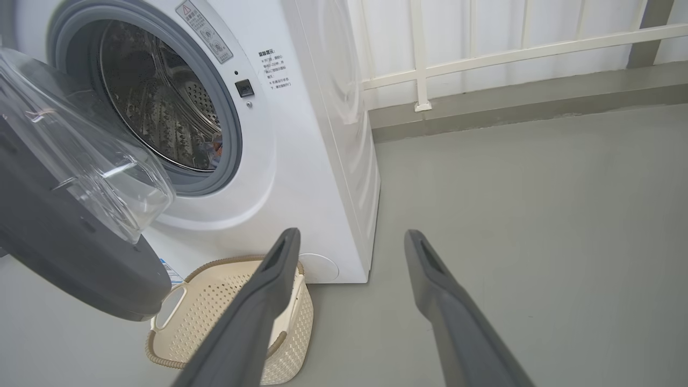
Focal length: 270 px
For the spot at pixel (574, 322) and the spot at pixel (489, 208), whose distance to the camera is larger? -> The spot at pixel (489, 208).
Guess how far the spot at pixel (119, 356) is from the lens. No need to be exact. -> Approx. 59 centimetres.
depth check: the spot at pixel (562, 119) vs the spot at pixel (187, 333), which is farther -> The spot at pixel (562, 119).
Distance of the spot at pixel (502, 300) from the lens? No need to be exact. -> Approx. 46 centimetres.
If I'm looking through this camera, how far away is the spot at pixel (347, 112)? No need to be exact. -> Approx. 51 centimetres.
